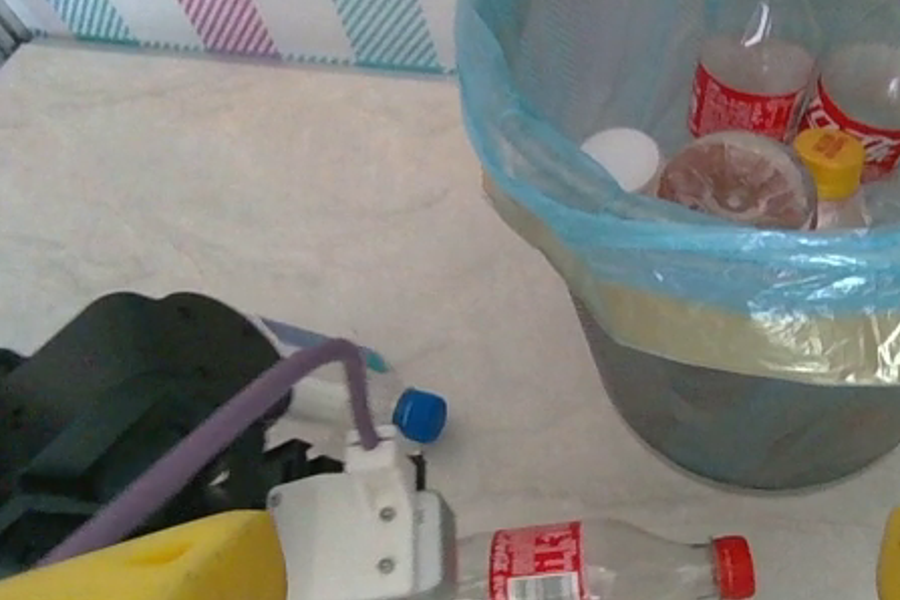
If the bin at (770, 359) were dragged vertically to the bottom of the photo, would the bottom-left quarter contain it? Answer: no
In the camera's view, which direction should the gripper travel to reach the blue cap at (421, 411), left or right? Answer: left
